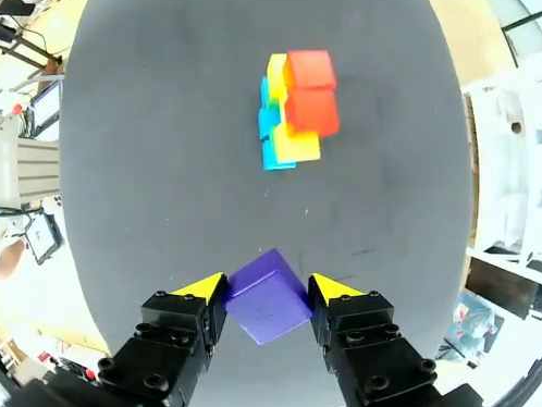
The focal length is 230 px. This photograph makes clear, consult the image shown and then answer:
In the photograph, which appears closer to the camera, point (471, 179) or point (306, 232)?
point (306, 232)

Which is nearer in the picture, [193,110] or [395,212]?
[193,110]

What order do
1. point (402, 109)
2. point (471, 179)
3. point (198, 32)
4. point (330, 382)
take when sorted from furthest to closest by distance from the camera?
point (330, 382)
point (471, 179)
point (402, 109)
point (198, 32)

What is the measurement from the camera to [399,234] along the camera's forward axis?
29.3cm

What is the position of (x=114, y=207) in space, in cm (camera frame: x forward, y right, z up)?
(24.7, -20.1, -0.7)

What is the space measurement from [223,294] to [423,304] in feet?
1.302

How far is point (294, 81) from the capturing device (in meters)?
0.140

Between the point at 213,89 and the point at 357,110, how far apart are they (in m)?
0.181

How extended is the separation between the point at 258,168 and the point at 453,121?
0.338 meters

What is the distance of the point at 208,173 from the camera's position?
0.255 m

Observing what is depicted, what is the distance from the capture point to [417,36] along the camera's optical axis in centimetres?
25.6

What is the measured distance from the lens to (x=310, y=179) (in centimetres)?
26.8

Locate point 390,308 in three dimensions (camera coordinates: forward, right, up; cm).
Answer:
(7.0, 4.3, -3.9)

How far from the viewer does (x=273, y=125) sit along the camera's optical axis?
221 mm

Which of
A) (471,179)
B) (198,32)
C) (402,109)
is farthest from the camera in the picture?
(471,179)

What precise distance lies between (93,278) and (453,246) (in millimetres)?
593

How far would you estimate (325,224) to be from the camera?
277 mm

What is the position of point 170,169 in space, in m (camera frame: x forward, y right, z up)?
(0.250, -0.118, 0.039)

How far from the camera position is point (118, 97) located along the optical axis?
0.229 meters

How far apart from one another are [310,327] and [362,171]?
0.752 ft

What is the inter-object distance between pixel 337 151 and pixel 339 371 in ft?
0.812

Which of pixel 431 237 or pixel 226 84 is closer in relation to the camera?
pixel 226 84

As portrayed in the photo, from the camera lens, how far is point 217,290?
9.3 centimetres
